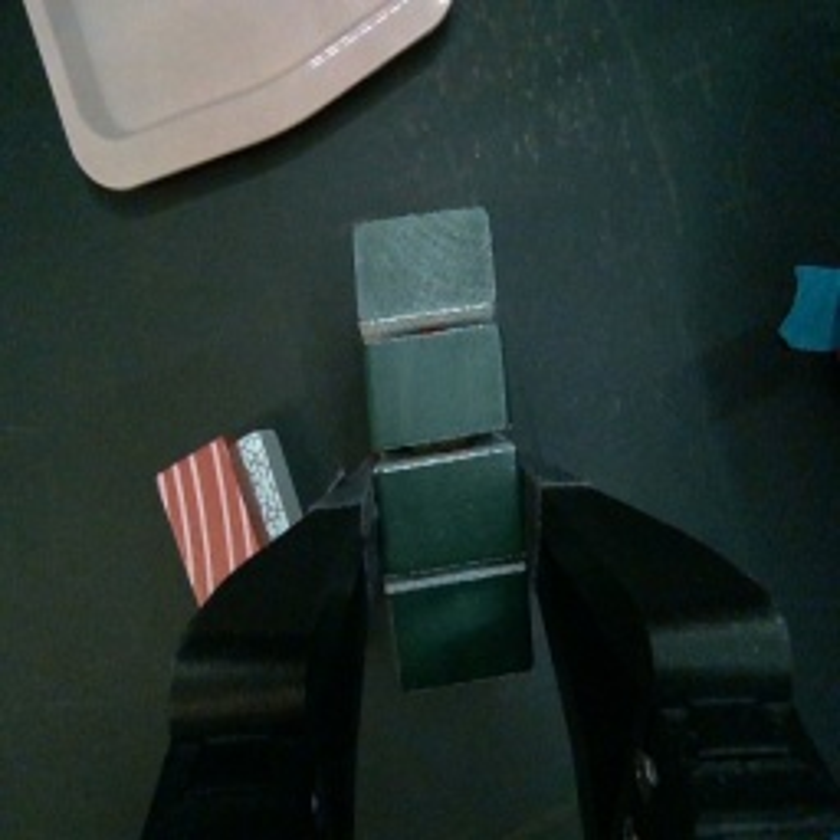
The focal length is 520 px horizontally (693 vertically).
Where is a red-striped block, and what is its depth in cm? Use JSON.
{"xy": [211, 520], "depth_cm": 14.6}
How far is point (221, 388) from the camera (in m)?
0.170
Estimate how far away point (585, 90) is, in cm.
16.7
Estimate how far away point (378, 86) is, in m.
0.169
